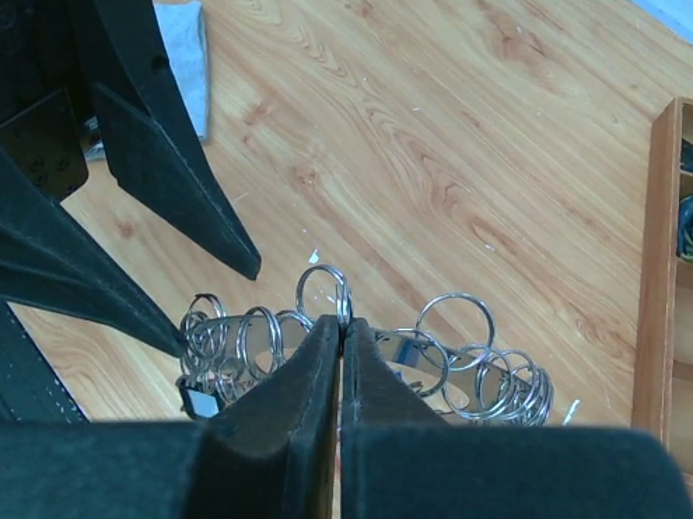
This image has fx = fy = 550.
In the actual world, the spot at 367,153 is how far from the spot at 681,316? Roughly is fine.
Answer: approx. 0.32 meters
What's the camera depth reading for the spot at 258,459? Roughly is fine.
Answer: approx. 0.04 meters
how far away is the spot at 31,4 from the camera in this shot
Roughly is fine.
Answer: approx. 0.16 meters
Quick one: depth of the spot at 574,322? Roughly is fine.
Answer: approx. 0.47 meters
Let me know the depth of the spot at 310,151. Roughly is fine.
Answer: approx. 0.53 meters
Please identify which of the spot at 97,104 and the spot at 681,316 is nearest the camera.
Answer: the spot at 97,104
